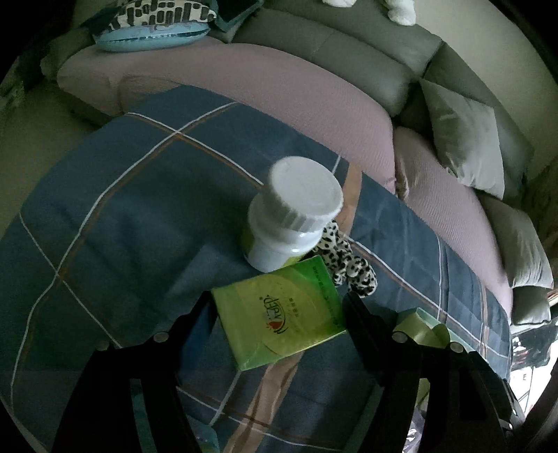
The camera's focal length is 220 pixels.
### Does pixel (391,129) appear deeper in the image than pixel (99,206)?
Yes.

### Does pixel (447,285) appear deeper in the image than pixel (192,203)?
Yes.

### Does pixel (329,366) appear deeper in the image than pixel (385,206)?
No.

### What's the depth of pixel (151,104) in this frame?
24.3cm.

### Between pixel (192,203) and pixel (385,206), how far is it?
26.0cm.

